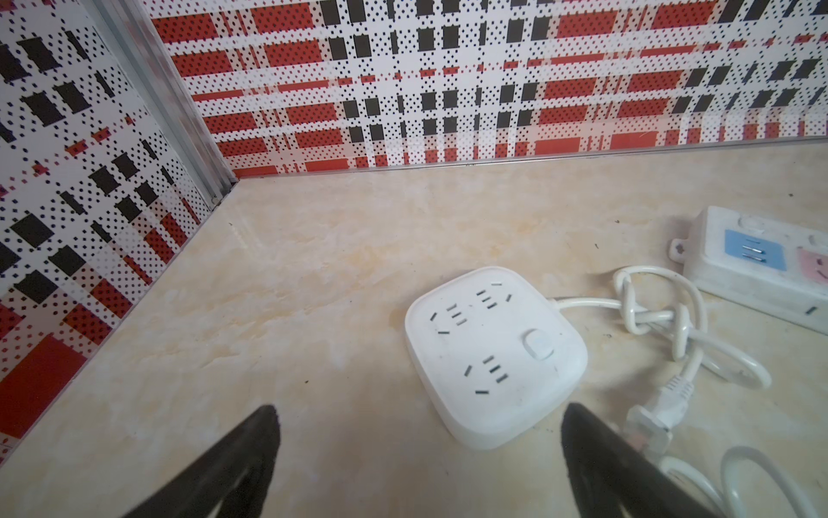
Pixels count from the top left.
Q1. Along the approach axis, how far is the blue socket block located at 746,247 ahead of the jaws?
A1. about 5.7in

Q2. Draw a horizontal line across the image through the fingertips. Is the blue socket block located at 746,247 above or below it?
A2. above

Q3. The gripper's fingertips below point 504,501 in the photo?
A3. no

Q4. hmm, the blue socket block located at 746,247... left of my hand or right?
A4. right

